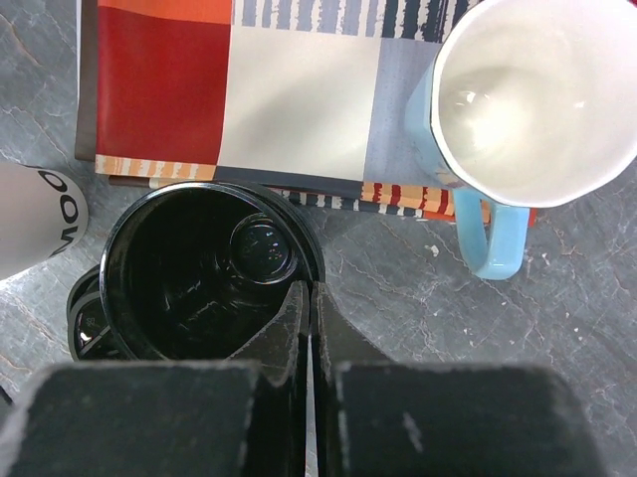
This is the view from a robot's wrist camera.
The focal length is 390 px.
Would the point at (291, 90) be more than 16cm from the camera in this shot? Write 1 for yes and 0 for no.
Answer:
1
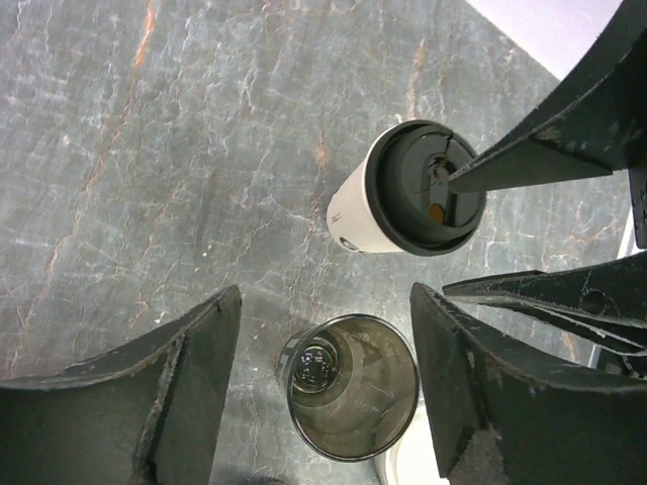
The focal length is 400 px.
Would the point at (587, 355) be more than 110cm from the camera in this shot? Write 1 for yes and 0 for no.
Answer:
0
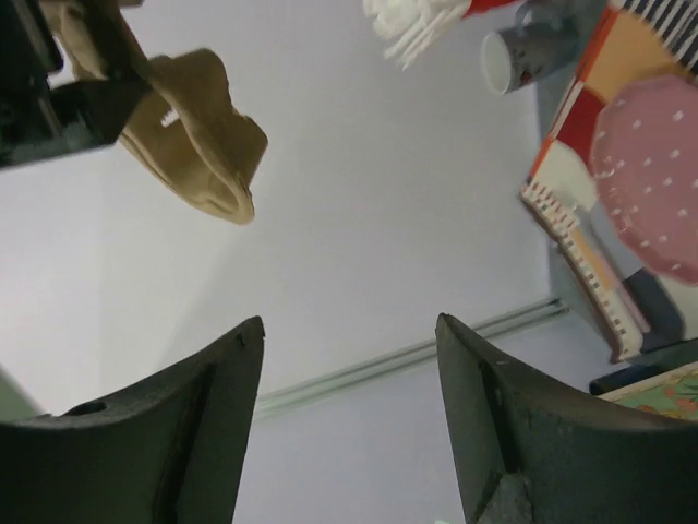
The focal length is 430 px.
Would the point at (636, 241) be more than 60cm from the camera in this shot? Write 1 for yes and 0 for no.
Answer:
0
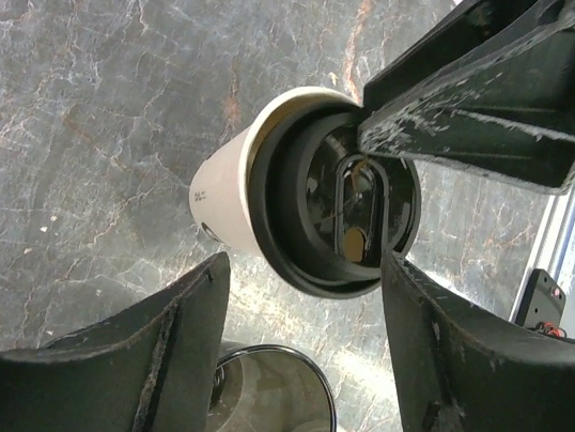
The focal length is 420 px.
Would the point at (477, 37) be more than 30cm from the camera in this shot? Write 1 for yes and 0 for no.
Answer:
0
